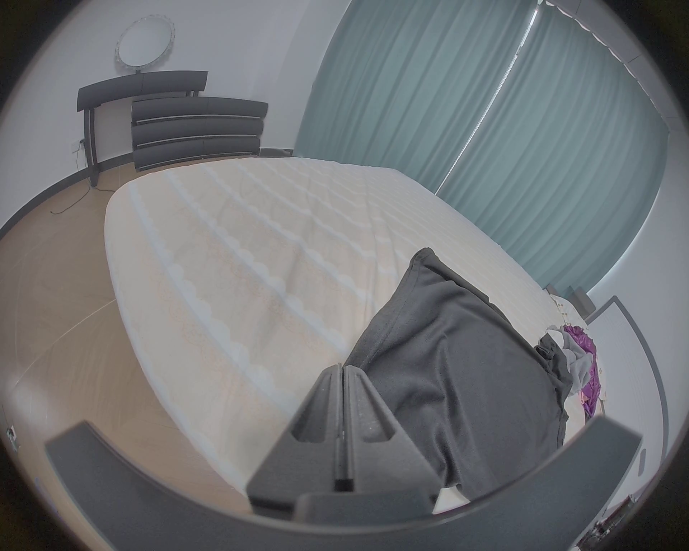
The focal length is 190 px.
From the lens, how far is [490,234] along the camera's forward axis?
125.5 cm

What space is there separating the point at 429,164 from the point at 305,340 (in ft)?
5.408

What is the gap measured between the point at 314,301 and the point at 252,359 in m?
0.090

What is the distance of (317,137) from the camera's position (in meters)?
1.702

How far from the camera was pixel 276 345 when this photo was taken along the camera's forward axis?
15.7cm

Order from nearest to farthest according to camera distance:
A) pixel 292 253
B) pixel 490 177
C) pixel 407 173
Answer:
pixel 292 253
pixel 490 177
pixel 407 173

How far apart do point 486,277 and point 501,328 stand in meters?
0.246

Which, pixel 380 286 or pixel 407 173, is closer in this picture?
pixel 380 286

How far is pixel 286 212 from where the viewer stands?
302mm

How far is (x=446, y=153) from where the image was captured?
3.864ft

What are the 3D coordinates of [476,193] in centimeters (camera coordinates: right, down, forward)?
(103.1, -63.7, 119.3)

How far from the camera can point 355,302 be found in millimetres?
225

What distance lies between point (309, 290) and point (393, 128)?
1729 millimetres

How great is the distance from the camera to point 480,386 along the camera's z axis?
7.18 inches

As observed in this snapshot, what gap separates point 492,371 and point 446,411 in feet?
0.423

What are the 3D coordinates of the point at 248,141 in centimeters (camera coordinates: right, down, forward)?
(-93.5, -130.6, 144.6)

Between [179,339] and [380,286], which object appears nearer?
[179,339]

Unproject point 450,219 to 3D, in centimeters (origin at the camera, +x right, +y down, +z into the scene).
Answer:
(51.5, -27.2, 80.2)

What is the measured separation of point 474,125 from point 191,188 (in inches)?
67.56

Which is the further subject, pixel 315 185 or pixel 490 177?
pixel 490 177

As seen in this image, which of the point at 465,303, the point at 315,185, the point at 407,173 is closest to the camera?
the point at 465,303

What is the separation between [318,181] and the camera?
454 millimetres

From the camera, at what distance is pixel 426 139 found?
120.5 cm
